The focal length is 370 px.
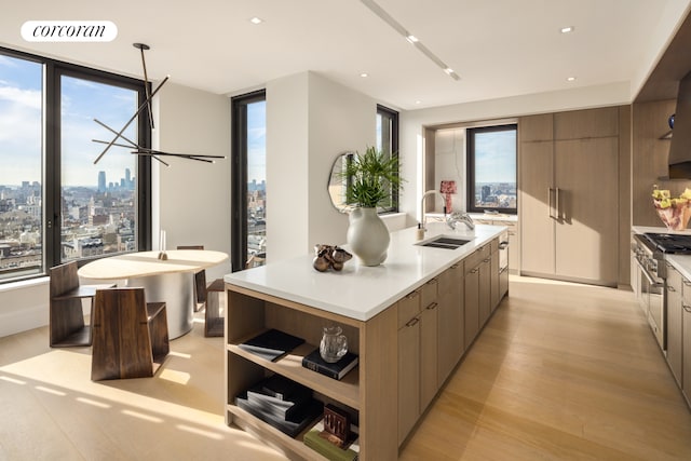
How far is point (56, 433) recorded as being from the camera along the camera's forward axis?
1.97 metres

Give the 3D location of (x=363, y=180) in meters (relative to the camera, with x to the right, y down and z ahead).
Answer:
(0.10, -0.28, 2.08)

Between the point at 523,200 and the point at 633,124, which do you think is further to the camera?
the point at 523,200

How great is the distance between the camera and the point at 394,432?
168 cm

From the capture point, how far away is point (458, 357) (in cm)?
255

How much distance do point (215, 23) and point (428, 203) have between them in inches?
179

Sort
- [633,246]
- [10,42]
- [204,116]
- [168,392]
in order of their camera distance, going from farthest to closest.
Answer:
[204,116], [633,246], [10,42], [168,392]

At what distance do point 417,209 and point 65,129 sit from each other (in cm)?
492

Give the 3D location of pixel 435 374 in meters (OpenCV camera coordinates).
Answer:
(0.52, 0.82, 2.12)

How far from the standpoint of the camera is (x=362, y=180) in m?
2.08

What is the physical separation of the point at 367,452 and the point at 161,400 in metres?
1.49

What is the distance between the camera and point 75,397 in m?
2.32

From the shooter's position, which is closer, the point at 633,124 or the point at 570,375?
the point at 570,375

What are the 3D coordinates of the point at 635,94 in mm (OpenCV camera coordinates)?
(3307, -1552, 4219)

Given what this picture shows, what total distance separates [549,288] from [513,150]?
7.53ft

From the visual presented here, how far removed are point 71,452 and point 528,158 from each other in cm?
573

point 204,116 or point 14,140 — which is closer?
point 14,140

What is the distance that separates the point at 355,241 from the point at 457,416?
1.16 meters

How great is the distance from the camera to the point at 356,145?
5066 millimetres

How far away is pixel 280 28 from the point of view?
3.12 metres

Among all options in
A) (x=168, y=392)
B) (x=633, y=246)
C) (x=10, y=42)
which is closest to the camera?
(x=168, y=392)

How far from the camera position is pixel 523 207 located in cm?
542

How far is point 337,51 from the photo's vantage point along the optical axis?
3643 mm
